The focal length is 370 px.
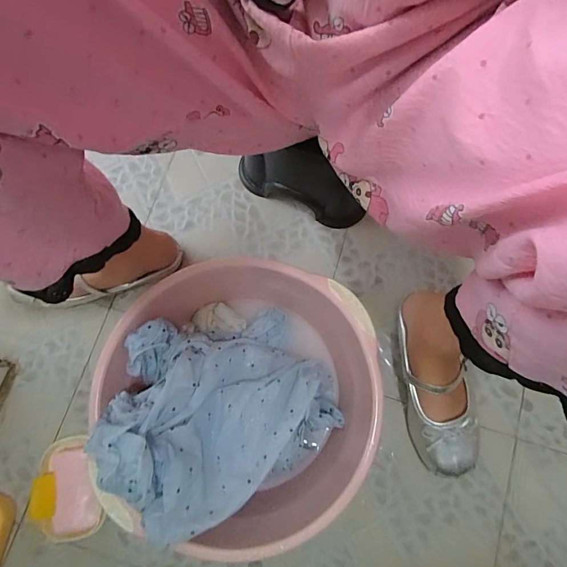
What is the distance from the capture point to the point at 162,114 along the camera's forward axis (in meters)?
0.288

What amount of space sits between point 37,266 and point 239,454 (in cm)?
26.1

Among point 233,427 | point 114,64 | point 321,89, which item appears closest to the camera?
point 114,64

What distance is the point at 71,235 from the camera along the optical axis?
0.315 m

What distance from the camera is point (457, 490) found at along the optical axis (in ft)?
1.592

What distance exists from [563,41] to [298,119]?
8.67 inches

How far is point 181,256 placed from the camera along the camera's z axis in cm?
54.2

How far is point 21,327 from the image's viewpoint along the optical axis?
1.700 feet

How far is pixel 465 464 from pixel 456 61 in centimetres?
44.7

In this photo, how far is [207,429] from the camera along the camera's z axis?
395 millimetres

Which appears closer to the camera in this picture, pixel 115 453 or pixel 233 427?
pixel 115 453

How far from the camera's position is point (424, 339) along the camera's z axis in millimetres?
437

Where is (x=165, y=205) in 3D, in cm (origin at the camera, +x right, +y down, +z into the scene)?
(-18.5, -12.2, 57.5)

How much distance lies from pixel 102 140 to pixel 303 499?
39.5 cm

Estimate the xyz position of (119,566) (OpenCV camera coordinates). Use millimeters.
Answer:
(-207, 357, 464)

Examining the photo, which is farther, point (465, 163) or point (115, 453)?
point (115, 453)

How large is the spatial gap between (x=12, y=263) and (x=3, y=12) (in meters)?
0.166

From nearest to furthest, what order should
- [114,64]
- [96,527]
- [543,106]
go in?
[543,106] → [114,64] → [96,527]

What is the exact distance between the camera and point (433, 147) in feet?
0.893

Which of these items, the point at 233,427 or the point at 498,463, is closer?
the point at 233,427

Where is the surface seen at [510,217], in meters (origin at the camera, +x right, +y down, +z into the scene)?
(0.147, -0.043, 0.238)

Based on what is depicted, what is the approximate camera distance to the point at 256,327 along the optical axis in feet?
1.623

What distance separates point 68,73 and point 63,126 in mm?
30
